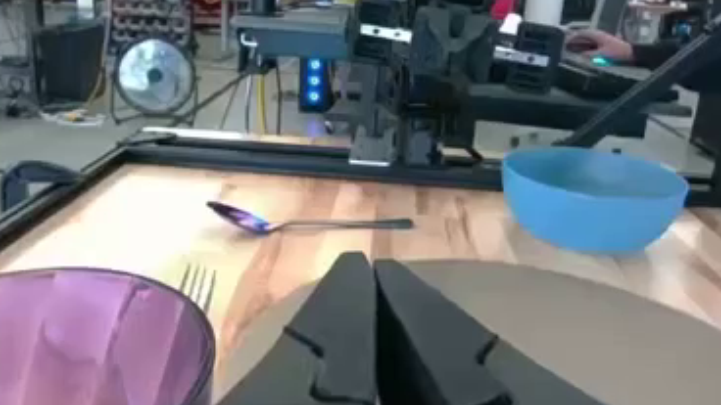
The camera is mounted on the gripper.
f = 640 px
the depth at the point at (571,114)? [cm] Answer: 74 cm, roughly.
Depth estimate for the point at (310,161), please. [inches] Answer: 25 in, roughly.
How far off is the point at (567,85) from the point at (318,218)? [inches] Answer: About 15 in.
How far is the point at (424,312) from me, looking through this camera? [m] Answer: It's 0.08 m away.
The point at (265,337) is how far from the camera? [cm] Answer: It's about 37 cm away.
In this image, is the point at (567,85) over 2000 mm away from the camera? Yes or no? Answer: no
